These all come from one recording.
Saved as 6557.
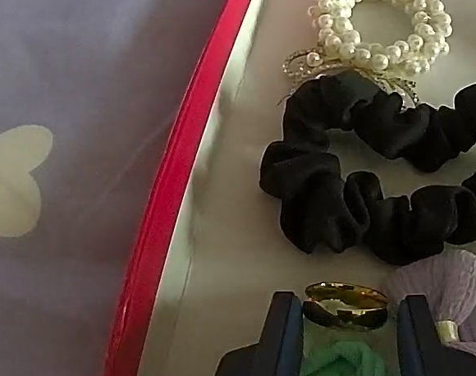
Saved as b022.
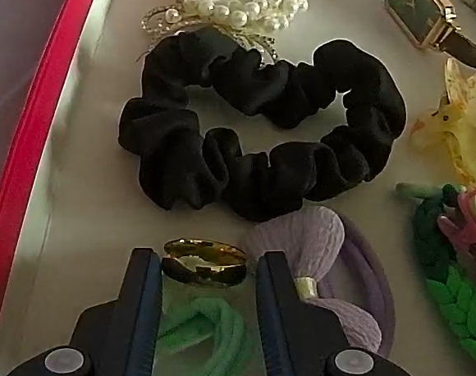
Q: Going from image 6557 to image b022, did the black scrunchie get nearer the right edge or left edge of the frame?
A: left edge
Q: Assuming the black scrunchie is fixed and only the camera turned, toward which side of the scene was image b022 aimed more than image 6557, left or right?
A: right
